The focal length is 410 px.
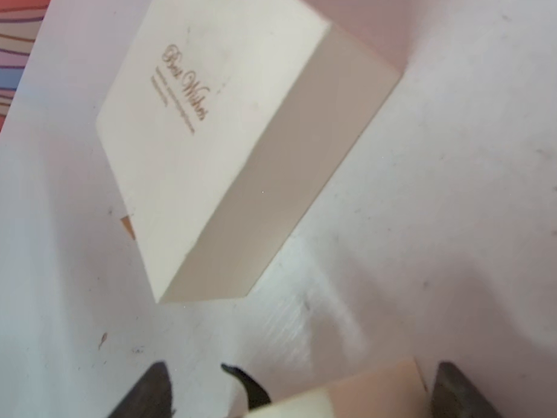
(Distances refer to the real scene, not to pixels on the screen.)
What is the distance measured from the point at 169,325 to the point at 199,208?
0.084 m

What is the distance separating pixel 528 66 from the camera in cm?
9.2

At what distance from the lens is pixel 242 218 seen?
0.128 meters

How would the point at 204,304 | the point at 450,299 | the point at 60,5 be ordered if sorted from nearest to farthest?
the point at 450,299, the point at 204,304, the point at 60,5

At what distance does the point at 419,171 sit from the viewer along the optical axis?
0.366 ft

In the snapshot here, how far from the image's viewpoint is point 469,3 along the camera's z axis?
103 millimetres

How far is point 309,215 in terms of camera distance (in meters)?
0.139

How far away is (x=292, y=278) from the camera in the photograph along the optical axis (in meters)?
0.142

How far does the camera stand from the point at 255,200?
0.126 m

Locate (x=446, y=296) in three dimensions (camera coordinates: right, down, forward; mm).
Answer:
(43, 20, 104)

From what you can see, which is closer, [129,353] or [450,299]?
[450,299]

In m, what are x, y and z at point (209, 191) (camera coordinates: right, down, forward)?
(-0.020, -0.005, 0.122)

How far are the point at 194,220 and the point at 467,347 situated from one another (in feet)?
0.264

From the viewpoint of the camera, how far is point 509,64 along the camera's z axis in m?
0.095

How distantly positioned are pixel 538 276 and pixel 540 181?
2.0 centimetres

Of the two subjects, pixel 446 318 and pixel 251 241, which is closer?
pixel 446 318

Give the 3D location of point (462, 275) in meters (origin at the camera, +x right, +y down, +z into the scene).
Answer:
(0.046, 0.015, 0.102)

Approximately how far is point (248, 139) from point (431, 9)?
0.213 feet

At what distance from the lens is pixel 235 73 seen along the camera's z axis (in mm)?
118

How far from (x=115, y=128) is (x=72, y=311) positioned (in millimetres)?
140

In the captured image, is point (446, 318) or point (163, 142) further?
point (163, 142)

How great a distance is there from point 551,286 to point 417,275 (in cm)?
3.1

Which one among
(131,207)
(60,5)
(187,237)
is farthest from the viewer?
(60,5)
